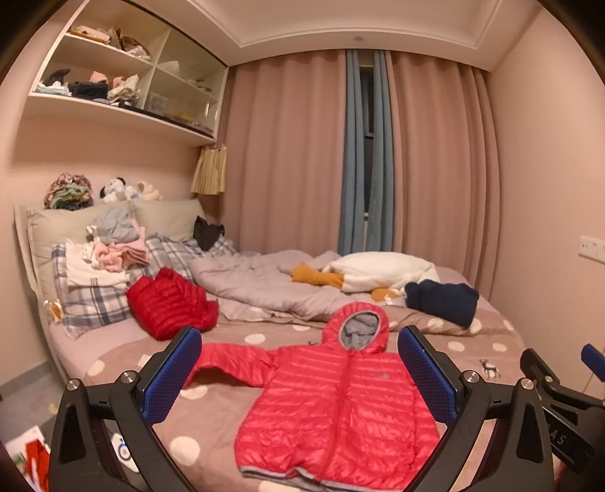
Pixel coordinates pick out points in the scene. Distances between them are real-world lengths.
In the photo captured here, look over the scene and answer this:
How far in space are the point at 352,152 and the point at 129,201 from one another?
5.078ft

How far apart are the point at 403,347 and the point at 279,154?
5.960 ft

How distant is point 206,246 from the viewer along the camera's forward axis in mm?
1462

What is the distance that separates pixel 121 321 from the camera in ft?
2.309

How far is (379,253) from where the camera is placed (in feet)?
3.628

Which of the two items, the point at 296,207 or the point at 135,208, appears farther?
the point at 296,207

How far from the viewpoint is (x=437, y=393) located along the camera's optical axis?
0.222 ft

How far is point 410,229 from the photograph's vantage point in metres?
1.483

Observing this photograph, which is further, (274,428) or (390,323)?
(390,323)

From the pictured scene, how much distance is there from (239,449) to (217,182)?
1784mm

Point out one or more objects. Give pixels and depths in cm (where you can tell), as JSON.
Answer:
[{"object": "crumpled grey duvet", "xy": [264, 284], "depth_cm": 114.4}, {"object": "polka-dot bedspread", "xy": [235, 340]}, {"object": "red hooded puffer jacket", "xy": [333, 408], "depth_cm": 39.4}, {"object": "plaid pillows", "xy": [98, 302]}]

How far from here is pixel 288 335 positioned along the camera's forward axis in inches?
31.05

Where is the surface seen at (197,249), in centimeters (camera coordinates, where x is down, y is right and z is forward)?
(-6.7, -66.2, 137.4)

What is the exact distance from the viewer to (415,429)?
0.331 m

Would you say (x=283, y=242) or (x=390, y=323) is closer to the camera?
(x=390, y=323)

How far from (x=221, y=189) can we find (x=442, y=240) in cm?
170.2

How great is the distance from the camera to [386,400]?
17.10 inches

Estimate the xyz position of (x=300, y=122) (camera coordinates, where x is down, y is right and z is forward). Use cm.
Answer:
(-107.2, -0.9, 159.5)
